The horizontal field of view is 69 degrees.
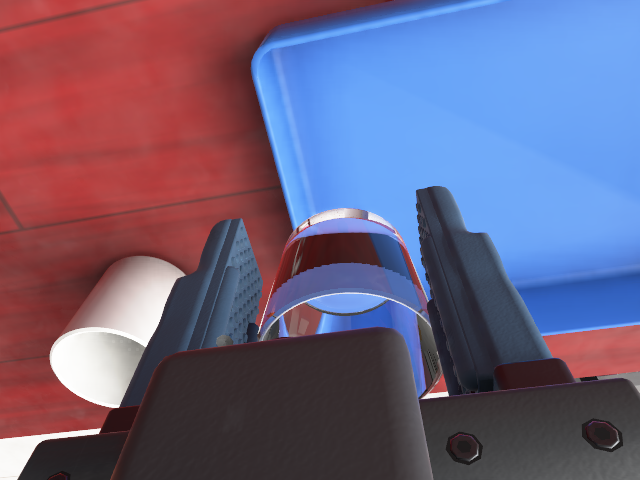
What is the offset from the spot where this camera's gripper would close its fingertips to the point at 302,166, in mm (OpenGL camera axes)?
(-17, 53, -181)

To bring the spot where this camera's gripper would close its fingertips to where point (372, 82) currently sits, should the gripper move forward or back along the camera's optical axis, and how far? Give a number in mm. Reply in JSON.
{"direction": "forward", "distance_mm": 148}

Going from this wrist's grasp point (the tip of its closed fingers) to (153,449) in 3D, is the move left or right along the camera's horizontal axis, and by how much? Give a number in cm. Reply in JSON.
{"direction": "left", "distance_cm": 2.2}

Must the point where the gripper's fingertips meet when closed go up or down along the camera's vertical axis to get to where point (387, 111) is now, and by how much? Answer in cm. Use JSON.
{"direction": "up", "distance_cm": 8.6}

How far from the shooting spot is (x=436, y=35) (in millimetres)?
290

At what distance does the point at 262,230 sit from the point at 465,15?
0.208 m

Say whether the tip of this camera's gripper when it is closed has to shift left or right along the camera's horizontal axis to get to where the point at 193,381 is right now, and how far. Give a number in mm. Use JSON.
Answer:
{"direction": "left", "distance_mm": 19}

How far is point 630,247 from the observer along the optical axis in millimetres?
372

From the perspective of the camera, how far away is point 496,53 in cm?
29.5

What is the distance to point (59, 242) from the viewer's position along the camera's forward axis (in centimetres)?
38.8

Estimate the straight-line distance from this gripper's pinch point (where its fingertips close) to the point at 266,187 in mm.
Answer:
206

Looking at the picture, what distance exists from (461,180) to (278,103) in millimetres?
144

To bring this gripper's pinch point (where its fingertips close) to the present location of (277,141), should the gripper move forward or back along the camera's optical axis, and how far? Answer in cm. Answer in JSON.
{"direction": "forward", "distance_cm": 11.8}

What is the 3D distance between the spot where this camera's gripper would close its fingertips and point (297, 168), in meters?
0.186

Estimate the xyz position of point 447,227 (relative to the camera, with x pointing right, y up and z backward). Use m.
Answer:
(0.034, 0.003, -0.125)

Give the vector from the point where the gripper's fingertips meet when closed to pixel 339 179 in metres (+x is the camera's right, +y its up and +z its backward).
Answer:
(0.010, 0.044, -0.187)

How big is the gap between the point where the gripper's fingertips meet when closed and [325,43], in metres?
0.183

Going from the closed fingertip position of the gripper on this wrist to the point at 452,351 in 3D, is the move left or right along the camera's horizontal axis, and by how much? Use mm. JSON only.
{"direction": "right", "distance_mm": 22}

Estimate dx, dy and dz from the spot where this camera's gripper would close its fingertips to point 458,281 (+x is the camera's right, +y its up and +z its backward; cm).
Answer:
(2.7, -1.0, 5.1)

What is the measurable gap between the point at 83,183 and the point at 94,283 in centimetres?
9.9
